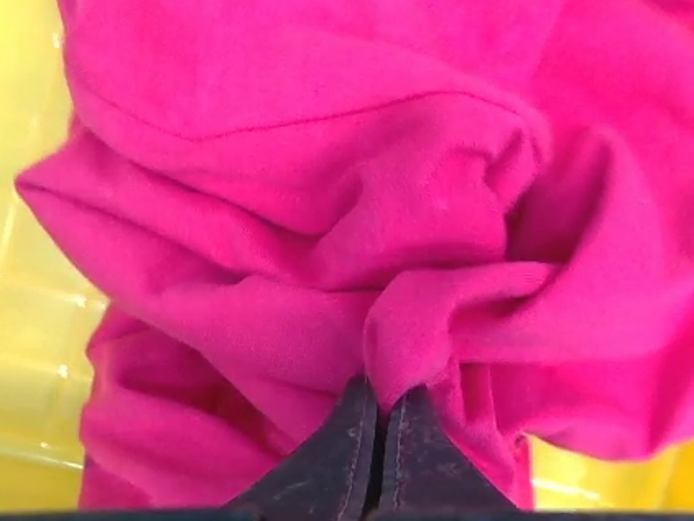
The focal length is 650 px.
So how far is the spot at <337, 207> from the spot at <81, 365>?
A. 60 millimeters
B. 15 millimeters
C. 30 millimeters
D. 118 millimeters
D. 118 millimeters

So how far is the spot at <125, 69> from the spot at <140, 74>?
4 millimeters

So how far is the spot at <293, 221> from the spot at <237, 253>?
16 millimeters

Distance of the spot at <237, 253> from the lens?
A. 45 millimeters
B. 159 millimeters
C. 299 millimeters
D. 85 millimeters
B. 159 millimeters

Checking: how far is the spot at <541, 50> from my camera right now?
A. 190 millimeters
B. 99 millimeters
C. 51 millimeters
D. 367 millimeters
A. 190 millimeters

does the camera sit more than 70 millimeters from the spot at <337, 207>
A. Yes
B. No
A. Yes

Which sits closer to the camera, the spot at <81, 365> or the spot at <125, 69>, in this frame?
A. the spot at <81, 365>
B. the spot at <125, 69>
B. the spot at <125, 69>

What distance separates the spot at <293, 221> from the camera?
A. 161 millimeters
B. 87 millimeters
A. 161 millimeters

